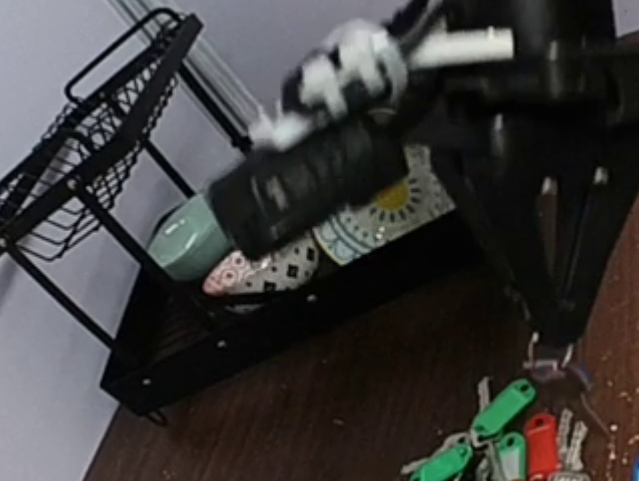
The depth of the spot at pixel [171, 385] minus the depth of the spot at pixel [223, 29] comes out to -26.7 cm.
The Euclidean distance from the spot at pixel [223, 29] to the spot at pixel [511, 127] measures 75.0 cm.
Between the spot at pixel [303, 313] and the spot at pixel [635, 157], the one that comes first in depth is the spot at pixel [635, 157].
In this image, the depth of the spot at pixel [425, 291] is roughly 53.9 cm.
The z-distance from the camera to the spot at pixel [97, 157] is 45.8 cm.
